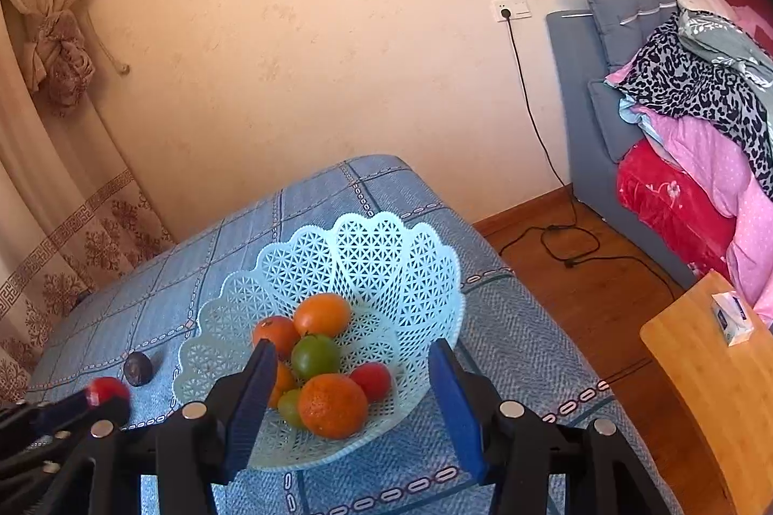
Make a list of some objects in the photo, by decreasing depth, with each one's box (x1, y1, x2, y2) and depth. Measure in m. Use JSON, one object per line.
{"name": "light blue plastic basket", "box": [173, 213, 465, 470], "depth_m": 0.252}
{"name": "orange fruit", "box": [252, 316, 300, 360], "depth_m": 0.247}
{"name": "orange fruit", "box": [293, 293, 352, 337], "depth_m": 0.244}
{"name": "green fruit", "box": [291, 334, 340, 380], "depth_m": 0.214}
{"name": "orange fruit", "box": [268, 362, 297, 408], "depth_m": 0.213}
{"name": "green fruit", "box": [277, 389, 305, 429], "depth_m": 0.194}
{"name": "orange fruit", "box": [298, 373, 368, 439], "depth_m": 0.163}

